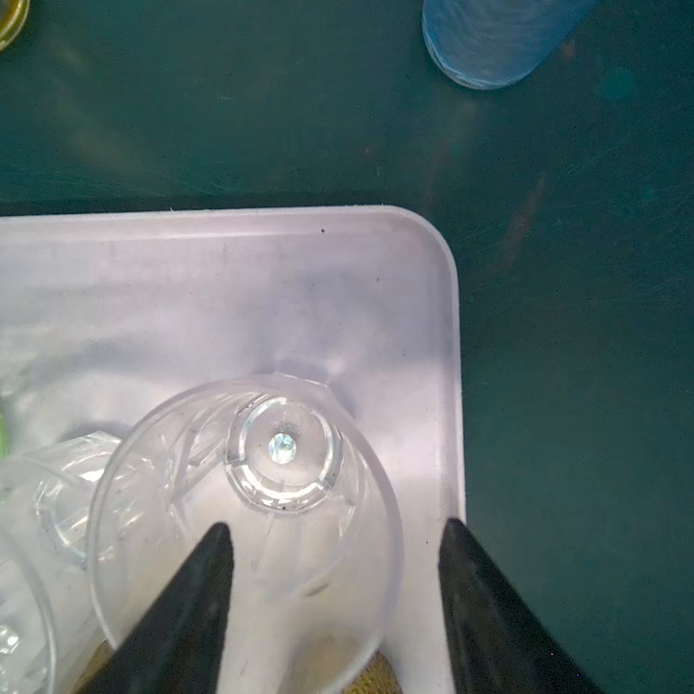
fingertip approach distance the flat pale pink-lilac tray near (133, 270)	12 centimetres
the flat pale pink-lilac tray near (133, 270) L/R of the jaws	left
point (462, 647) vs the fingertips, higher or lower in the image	lower
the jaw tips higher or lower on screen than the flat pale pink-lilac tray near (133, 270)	lower
